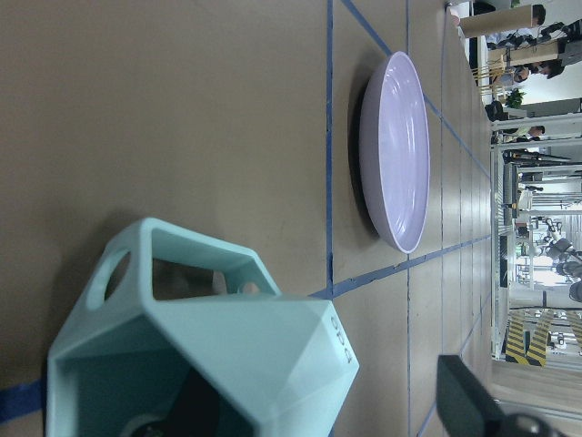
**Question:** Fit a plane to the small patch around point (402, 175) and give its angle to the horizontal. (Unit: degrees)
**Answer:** 3 deg

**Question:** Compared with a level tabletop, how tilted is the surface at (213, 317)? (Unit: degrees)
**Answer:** 54 deg

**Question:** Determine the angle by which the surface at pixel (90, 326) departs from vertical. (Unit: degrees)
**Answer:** 9 deg

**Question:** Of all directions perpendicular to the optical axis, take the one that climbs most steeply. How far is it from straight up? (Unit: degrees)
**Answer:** 29 deg

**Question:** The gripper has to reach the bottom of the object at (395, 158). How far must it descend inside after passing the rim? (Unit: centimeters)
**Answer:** 2.2 cm

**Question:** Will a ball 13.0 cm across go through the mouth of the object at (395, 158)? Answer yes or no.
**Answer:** Yes

